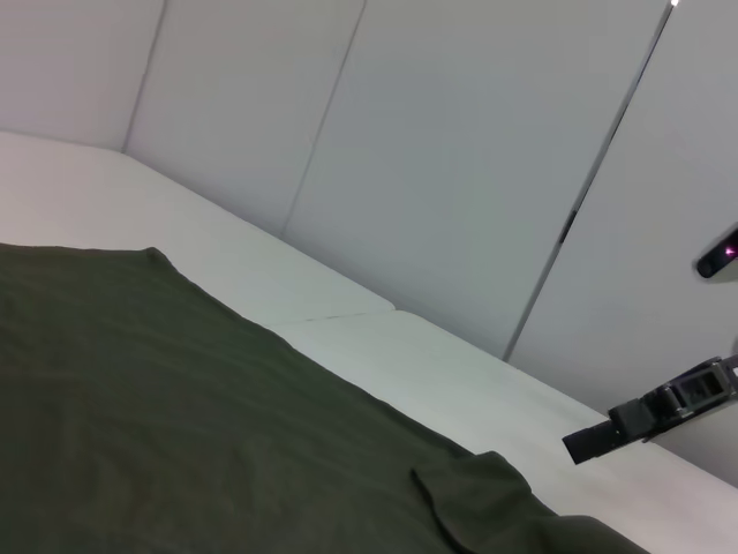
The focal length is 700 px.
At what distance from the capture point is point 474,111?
35.99 inches

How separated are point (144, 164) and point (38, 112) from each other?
179 mm

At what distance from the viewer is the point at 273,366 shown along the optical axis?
0.57 metres

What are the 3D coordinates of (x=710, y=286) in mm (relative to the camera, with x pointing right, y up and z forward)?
(394, -6, 801)

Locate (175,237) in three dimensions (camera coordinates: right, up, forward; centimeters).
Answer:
(-22.0, 5.3, 83.3)

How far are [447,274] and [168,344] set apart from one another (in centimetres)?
48.9

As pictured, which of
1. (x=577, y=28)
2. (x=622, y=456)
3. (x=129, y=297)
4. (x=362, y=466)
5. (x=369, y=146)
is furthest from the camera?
(x=369, y=146)

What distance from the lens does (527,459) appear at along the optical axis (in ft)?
1.98

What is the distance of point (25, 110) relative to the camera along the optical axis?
39.80 inches

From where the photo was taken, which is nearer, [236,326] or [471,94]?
[236,326]

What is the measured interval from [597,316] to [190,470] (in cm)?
60.5

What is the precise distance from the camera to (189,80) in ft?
3.67

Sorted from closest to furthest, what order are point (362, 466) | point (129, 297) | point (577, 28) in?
point (362, 466) < point (129, 297) < point (577, 28)

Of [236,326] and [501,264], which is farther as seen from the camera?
[501,264]

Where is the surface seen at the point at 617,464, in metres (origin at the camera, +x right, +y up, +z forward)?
(0.245, -0.175, 0.680)

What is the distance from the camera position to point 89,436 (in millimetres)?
390

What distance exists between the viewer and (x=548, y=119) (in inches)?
34.27

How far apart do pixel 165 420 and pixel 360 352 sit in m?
0.29

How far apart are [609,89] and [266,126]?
0.49 m

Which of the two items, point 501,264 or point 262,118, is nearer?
point 501,264

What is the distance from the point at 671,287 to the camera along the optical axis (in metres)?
0.82

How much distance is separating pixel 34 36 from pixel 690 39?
0.84 metres

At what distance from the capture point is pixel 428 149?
3.111 ft
